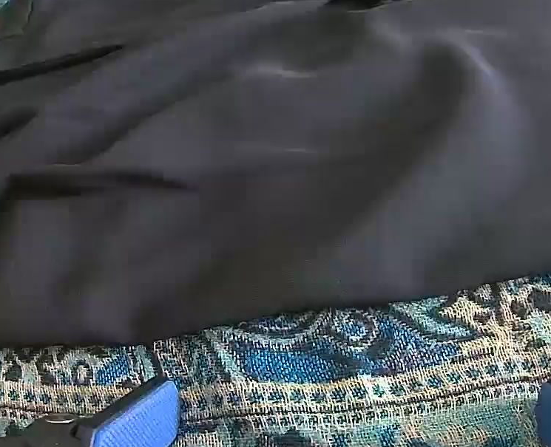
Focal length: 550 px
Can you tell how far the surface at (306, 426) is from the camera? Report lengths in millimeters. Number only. 143
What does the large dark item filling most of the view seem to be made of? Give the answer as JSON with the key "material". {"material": "fabric"}
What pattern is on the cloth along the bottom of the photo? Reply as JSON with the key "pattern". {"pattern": "paisley"}
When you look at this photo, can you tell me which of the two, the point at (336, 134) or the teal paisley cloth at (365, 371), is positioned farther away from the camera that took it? point at (336, 134)
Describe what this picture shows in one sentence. A dark, smooth piece of fabric with soft folds lies over a teal, blue and cream patterned cloth, with blue gripper tips showing at the bottom edge.
